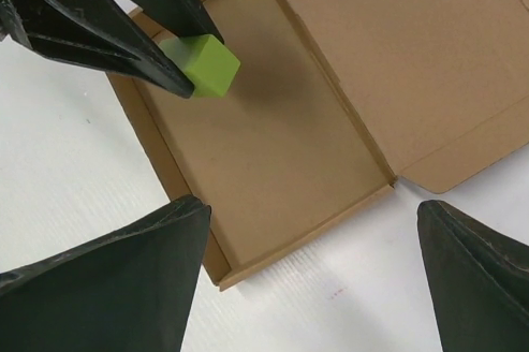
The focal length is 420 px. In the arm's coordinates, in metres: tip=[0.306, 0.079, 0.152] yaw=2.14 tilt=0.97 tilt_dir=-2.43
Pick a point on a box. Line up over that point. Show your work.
Box: at (410, 42)
Where the gripper would land: (352, 201)
Error right in the image ≈ 0.037 m
Error up in the image ≈ 0.101 m
Image right, in the arm's axes = (cos(yaw), sin(yaw)) = (cos(2.14), sin(2.14)) = (-0.539, 0.842)
Image up, in the arm's axes = (-sin(yaw), cos(yaw)) = (-0.842, -0.539)
Move = error right × image right + error up × image up = 0.037 × (-0.539, 0.842) + 0.101 × (-0.842, -0.539) = (-0.105, -0.023) m
Goal = tip + move = (0.306, 0.079) + (-0.105, -0.023) = (0.201, 0.056) m
Length of the move = √((-0.105)² + (-0.023)²) = 0.107 m
Lined up before moving (within 0.02 m)? 0.107 ≥ 0.02, so no
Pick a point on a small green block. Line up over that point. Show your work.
Small green block: at (205, 60)
Where the gripper would land: (352, 201)
Error right in the image ≈ -0.069 m
Error up in the image ≈ 0.074 m
Image right, in the arm's axes = (cos(yaw), sin(yaw)) = (cos(2.14), sin(2.14)) = (-0.539, 0.842)
Image up, in the arm's axes = (-sin(yaw), cos(yaw)) = (-0.842, -0.539)
Move = error right × image right + error up × image up = -0.069 × (-0.539, 0.842) + 0.074 × (-0.842, -0.539) = (-0.025, -0.098) m
Goal = tip + move = (0.306, 0.079) + (-0.025, -0.098) = (0.281, -0.019) m
Length of the move = √((-0.025)² + (-0.098)²) = 0.101 m
Lined up before moving (within 0.02 m)? 0.101 ≥ 0.02, so no
